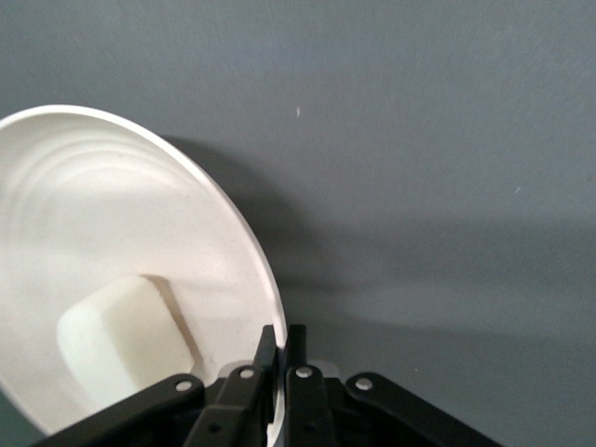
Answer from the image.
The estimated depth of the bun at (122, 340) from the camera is 7 in.
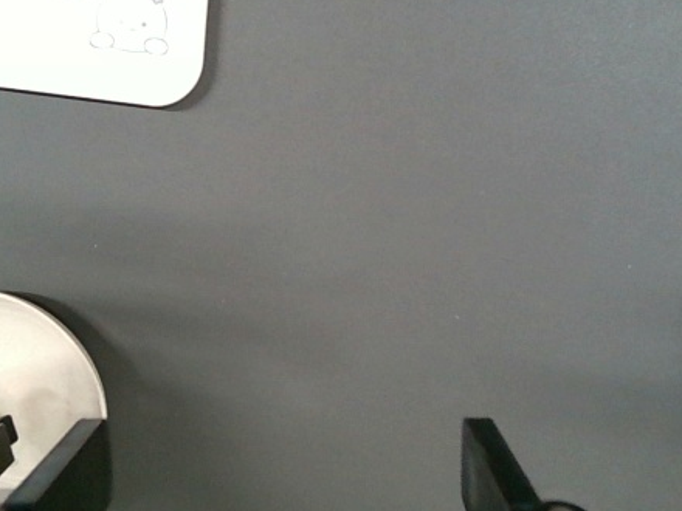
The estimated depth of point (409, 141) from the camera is 17 in.
